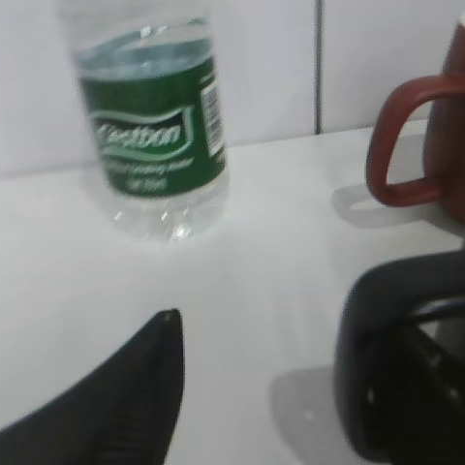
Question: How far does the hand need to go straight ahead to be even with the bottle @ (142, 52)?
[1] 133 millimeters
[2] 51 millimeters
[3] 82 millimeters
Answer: 3

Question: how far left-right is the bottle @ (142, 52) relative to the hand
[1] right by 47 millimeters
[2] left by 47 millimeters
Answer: 2

